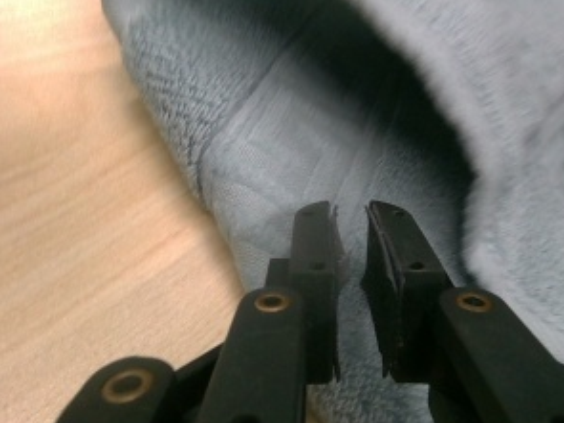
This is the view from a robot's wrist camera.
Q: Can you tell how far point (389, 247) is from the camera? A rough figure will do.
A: Roughly 8 cm
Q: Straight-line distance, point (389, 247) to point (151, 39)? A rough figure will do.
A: Roughly 8 cm
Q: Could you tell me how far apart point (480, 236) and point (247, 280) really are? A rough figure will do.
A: Roughly 7 cm
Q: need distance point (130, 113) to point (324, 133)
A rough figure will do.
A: Roughly 6 cm
